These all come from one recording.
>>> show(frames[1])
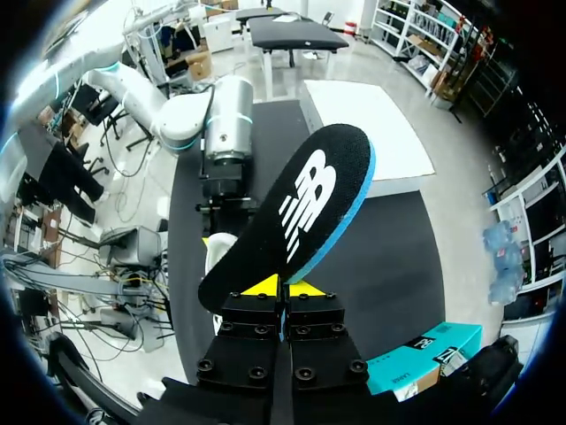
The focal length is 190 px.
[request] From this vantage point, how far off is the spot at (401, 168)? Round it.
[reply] ~36cm
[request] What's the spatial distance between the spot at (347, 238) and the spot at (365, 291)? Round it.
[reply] ~13cm
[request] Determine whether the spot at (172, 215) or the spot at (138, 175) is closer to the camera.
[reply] the spot at (172, 215)
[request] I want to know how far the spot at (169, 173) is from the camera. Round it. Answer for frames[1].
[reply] ~135cm
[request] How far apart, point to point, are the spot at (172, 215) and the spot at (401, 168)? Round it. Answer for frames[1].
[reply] ~57cm
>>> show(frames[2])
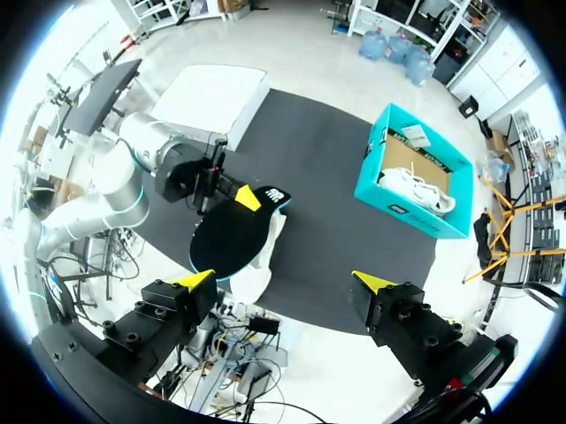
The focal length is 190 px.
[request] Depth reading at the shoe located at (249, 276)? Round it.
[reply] ~44cm
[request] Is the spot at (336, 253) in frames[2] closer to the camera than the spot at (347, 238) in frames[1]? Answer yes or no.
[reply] no
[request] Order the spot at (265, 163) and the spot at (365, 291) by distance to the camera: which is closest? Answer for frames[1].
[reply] the spot at (365, 291)
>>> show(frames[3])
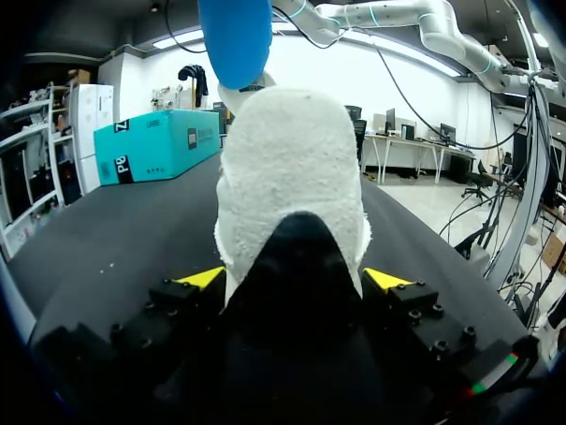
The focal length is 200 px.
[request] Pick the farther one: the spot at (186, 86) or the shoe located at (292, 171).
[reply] the spot at (186, 86)
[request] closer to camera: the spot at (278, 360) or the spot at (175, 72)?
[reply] the spot at (278, 360)
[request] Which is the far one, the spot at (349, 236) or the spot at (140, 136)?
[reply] the spot at (140, 136)
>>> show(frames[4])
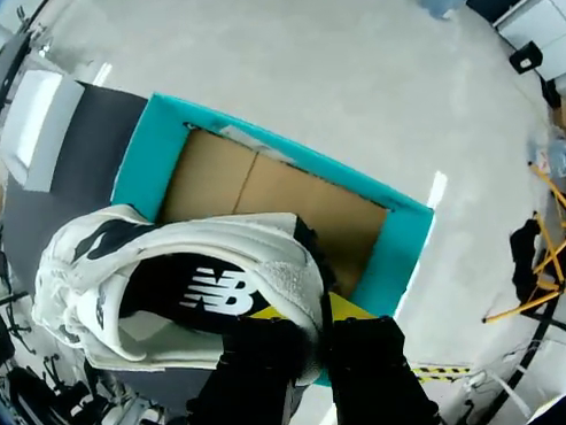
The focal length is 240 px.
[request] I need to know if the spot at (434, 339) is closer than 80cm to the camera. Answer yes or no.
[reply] no
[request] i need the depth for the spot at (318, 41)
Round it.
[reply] ~117cm
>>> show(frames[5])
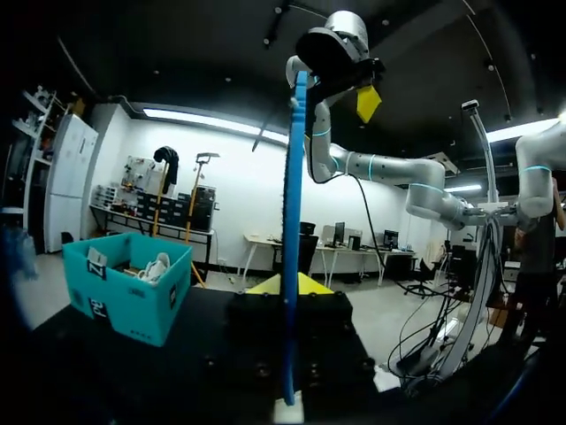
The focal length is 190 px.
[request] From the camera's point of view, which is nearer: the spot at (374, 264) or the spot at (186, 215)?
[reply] the spot at (186, 215)
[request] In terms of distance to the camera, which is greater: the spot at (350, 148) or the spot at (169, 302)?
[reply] the spot at (350, 148)
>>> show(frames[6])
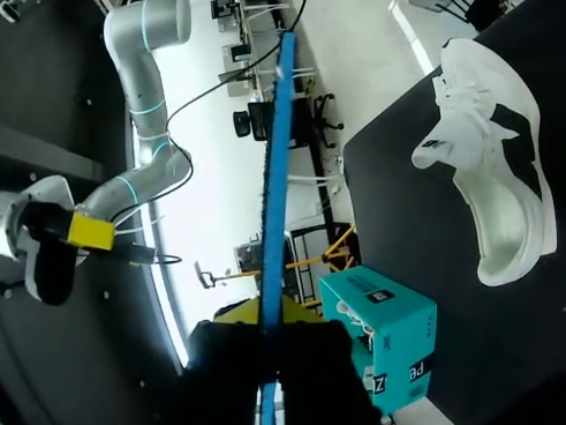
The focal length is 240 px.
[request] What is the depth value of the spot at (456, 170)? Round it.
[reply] ~21cm
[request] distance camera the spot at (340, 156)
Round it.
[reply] ~271cm
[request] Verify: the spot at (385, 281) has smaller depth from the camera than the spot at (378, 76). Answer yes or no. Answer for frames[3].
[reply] yes
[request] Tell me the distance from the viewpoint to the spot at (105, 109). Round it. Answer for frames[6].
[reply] ~284cm
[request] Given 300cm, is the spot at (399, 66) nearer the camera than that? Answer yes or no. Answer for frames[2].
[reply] yes
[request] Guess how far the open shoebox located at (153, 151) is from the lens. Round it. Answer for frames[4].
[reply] ~33cm
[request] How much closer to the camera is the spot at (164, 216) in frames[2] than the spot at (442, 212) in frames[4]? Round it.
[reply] 64cm
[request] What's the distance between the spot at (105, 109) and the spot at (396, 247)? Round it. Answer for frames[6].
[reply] ~419cm
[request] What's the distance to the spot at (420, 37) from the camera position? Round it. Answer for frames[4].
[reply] ~116cm
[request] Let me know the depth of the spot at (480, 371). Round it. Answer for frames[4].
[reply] ~120cm
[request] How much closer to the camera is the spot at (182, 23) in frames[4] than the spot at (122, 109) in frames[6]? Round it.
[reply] 168cm
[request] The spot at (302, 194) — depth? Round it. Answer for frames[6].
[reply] ~338cm
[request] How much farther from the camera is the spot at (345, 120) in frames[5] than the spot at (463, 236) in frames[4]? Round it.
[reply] 235cm
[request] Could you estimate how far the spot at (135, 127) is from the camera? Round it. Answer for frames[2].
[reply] ~27cm
